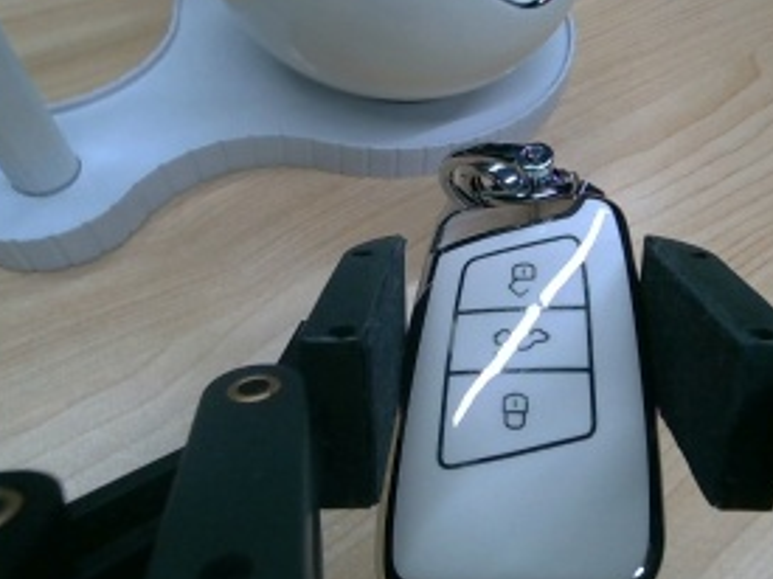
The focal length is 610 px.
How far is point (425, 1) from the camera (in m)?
0.165
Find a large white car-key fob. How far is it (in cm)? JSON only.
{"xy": [524, 507], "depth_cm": 7.9}
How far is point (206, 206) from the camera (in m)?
0.211
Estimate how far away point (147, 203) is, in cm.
20.2
